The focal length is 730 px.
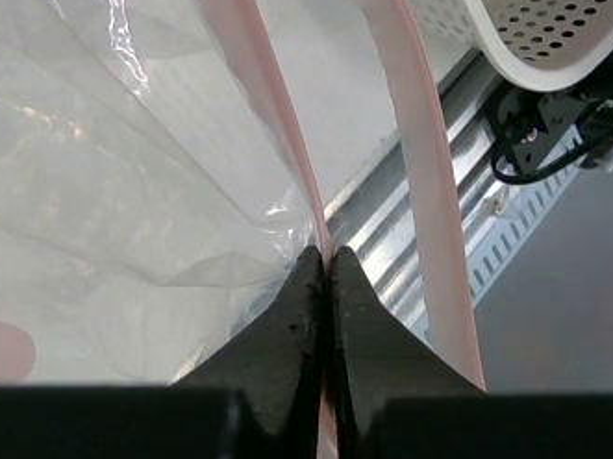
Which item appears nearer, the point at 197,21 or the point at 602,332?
the point at 197,21

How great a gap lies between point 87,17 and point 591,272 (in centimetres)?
46.8

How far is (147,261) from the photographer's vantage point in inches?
14.37

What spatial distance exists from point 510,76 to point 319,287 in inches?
9.97

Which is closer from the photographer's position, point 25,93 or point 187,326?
point 25,93

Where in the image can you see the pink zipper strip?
(263, 58)

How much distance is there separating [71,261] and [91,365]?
2.15 inches

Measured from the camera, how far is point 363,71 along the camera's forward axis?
40.1cm

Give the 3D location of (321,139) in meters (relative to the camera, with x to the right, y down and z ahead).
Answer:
(0.008, -0.051, 0.396)

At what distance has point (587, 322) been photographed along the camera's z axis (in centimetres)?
62.6

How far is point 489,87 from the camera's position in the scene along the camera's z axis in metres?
0.469

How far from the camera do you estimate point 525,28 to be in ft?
1.337

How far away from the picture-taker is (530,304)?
563mm

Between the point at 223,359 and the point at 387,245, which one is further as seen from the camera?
the point at 387,245

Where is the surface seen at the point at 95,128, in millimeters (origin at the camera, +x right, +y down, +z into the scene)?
(-97, -47, 328)

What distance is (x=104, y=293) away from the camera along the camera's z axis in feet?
1.165

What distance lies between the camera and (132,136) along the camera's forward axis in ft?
1.119

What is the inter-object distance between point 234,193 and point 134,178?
60 mm
